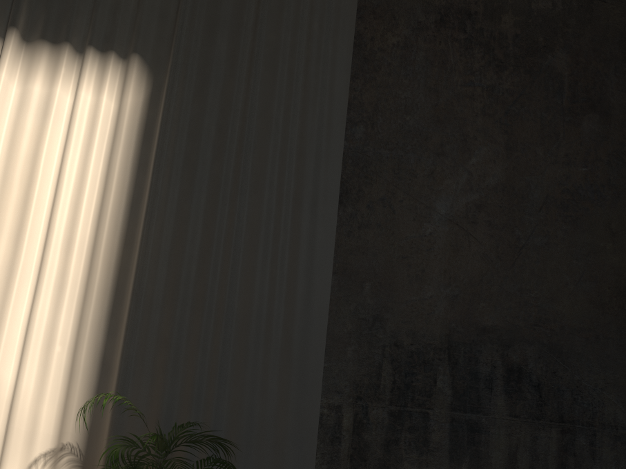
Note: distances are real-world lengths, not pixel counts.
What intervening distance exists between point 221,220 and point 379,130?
1.79 metres

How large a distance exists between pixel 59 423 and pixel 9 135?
2446 millimetres

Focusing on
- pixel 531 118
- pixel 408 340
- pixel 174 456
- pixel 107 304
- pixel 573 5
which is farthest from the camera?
pixel 573 5

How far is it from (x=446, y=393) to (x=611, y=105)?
3.51 metres

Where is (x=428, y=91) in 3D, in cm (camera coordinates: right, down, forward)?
(114, -139, 612)

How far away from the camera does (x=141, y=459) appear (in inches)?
150

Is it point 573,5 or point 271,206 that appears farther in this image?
point 573,5

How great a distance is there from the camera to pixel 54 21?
5.64 m

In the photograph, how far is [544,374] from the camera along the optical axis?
5.32 metres

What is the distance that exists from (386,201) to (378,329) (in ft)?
3.98

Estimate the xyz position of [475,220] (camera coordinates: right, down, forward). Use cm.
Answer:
(153, -13, 573)

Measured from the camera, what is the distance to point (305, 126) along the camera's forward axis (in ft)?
18.4

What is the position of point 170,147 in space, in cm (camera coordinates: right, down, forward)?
(-123, -74, 541)

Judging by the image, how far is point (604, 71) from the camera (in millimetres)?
6481

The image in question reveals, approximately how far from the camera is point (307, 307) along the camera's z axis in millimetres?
5075

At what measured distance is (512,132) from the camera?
20.0 ft

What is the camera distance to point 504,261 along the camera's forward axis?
5.63 m

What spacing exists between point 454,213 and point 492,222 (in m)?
0.38

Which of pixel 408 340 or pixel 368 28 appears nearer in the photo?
pixel 408 340

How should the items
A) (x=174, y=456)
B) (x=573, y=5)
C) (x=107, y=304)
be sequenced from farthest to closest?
(x=573, y=5)
(x=107, y=304)
(x=174, y=456)

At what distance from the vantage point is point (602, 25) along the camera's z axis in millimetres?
6671

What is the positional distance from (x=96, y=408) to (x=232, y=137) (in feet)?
8.39

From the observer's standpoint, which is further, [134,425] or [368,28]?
[368,28]
